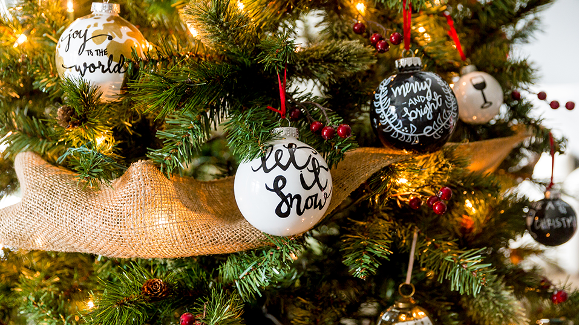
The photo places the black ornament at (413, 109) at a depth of 55.3 cm.
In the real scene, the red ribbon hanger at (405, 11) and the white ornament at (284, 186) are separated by 21.5 cm, point to point.
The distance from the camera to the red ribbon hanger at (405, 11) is 58.4 cm.
